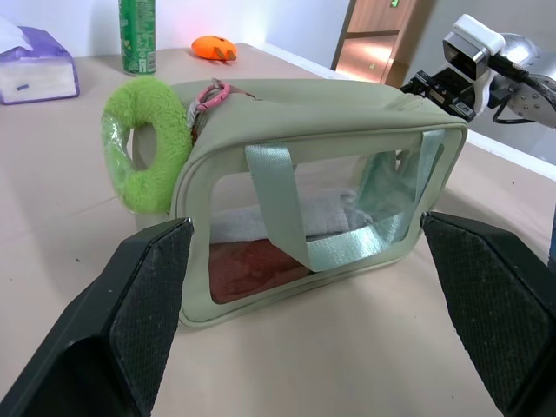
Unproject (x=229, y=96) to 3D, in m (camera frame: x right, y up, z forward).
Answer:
(-0.028, 0.065, 0.195)

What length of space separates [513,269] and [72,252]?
0.287 m

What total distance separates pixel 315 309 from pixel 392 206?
0.108 metres

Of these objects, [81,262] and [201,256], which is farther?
[81,262]

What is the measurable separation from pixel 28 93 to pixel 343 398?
1.596 feet

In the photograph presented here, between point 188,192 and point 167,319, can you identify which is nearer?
point 167,319

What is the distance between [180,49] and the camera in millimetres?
721

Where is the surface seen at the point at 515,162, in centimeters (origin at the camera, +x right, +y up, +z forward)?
(44.6, 9.1, 63.6)

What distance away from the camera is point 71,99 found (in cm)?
45.5

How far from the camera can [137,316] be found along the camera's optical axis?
66 millimetres

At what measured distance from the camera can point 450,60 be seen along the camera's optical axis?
1.104 feet

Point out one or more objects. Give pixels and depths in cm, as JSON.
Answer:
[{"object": "fuzzy lime keychain", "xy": [143, 144], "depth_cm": 19.7}]

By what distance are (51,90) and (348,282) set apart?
1.439 feet

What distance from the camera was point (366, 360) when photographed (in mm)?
245

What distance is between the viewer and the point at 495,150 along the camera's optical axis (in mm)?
663

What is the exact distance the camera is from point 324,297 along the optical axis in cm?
28.5

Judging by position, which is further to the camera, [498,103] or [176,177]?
[498,103]

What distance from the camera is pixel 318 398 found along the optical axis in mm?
217
